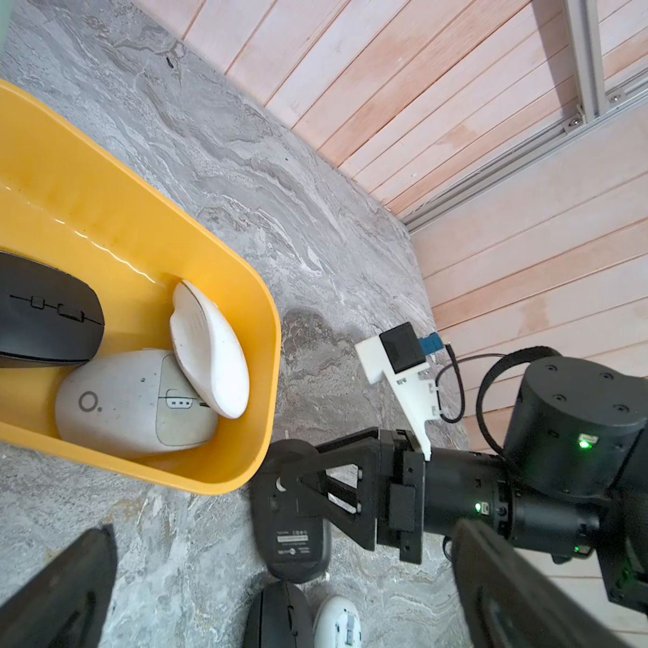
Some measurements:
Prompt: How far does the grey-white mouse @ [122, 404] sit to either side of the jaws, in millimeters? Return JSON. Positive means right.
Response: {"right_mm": -94}

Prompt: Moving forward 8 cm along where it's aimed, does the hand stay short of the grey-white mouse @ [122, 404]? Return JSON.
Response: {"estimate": true}

